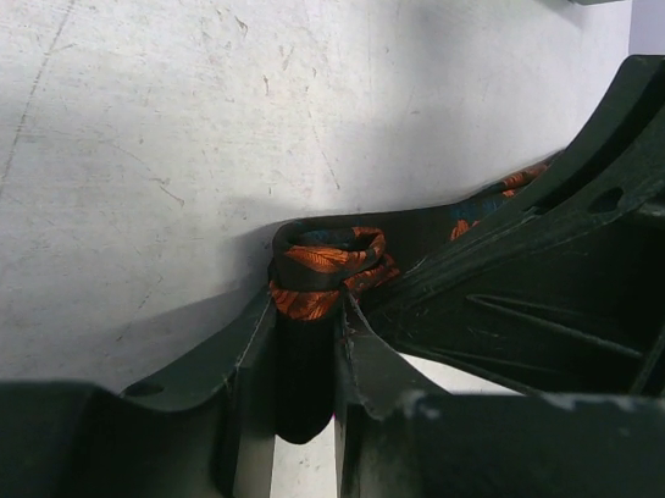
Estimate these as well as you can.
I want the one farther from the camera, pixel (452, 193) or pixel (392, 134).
Pixel (452, 193) is further away.
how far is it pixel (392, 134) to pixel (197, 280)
10.9 centimeters
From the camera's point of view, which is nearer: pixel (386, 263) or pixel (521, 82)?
Looks like pixel (386, 263).
